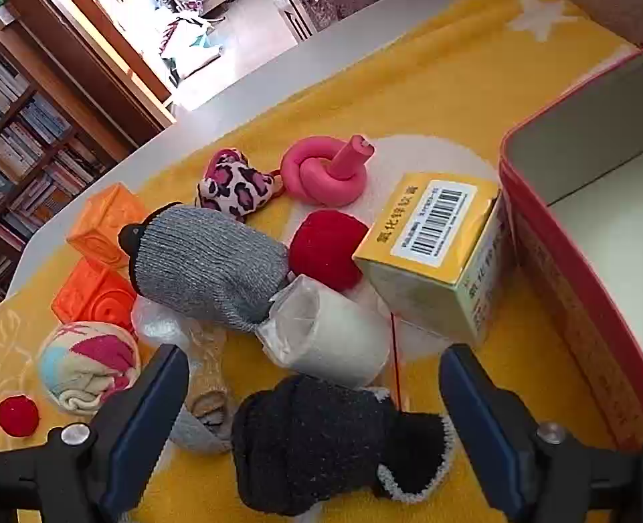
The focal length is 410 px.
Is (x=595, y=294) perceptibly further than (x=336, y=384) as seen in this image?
No

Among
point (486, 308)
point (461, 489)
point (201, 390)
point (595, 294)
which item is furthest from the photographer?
point (201, 390)

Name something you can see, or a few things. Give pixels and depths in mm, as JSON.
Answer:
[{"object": "tin", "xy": [575, 213], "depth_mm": 166}]

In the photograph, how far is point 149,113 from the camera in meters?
1.60

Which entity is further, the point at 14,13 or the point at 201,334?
the point at 14,13

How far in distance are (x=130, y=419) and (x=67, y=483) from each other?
0.02 m

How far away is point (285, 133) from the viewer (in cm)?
32.6

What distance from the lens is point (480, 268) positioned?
137mm

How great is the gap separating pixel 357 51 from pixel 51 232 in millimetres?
510

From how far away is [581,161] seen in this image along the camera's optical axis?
0.16 m

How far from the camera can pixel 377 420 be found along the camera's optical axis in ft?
0.44

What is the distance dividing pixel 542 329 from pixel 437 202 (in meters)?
0.07

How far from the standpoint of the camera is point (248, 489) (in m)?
0.12

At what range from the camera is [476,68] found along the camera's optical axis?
0.26 meters

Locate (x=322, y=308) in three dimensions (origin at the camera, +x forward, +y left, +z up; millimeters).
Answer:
(153, -1, -18)

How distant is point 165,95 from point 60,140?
1385 mm

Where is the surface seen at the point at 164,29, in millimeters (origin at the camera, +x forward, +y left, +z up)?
(2882, 1325, 1947)

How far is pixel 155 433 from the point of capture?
87 millimetres
